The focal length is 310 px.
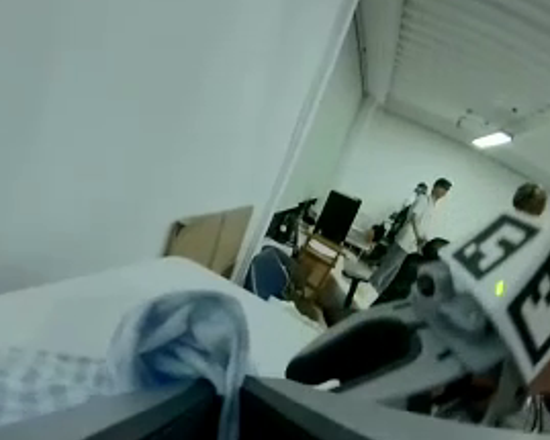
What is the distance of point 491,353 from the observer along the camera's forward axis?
15.1 centimetres

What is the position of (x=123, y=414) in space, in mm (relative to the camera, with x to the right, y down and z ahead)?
(-41, 54, 70)

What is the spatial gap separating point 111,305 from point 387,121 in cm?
495.5

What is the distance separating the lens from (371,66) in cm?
345.3

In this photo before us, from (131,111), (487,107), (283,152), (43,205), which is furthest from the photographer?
(487,107)

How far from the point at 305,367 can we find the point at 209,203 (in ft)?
2.707

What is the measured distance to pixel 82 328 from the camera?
0.284 m

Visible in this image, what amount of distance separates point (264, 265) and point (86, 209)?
1.049 metres

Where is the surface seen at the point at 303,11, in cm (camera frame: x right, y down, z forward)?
(12.0, -75.7, 101.0)

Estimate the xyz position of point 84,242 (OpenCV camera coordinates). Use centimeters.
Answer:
(-36.7, 4.3, 52.9)

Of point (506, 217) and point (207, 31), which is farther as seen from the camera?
point (207, 31)

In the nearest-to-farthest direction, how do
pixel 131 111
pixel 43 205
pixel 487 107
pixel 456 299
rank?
pixel 456 299, pixel 43 205, pixel 131 111, pixel 487 107

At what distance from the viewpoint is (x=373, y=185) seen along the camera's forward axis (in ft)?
14.847

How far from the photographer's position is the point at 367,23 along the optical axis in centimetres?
253.4

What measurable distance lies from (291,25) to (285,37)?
0.051 meters

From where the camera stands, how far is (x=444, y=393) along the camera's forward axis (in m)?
0.167

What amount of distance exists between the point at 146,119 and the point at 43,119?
223mm

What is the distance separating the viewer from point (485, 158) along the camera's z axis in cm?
424.0

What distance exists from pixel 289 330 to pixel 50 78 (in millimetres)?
504

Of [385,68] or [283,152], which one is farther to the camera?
[385,68]

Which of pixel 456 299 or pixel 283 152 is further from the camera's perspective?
pixel 283 152

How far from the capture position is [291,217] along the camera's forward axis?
3176 millimetres

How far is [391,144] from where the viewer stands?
454.8 centimetres
